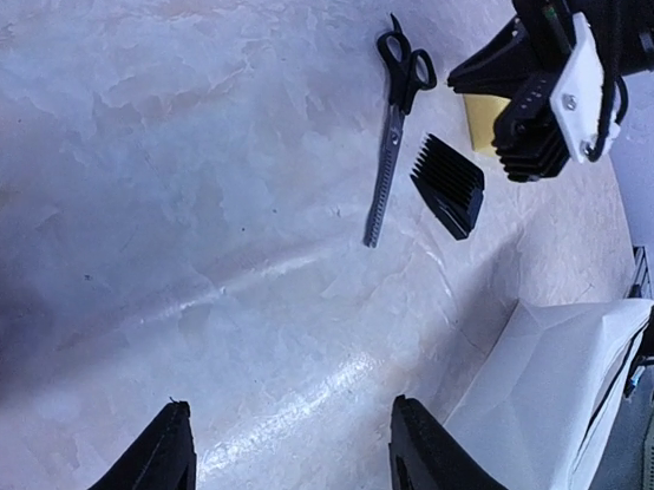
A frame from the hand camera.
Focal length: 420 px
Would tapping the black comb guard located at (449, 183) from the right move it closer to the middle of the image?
Yes.
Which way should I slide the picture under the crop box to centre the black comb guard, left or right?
Left.
